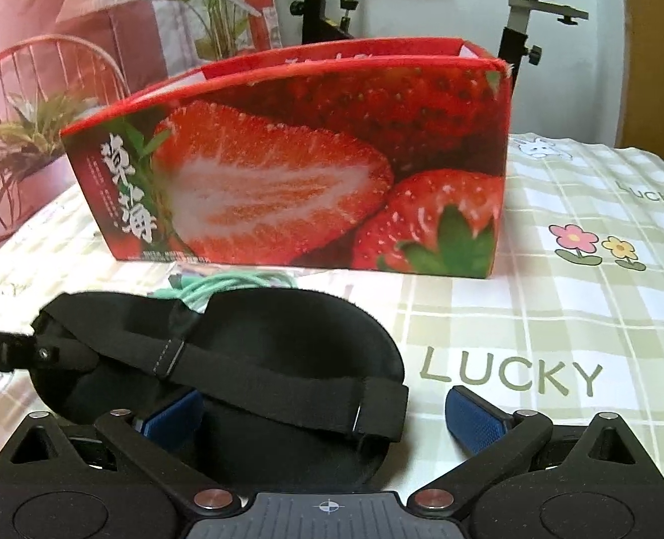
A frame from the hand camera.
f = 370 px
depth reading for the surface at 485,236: 20 cm
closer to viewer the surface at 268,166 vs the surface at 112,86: the surface at 268,166
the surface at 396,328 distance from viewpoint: 20 cm
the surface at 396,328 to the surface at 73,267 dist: 31 cm
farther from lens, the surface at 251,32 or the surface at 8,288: the surface at 251,32
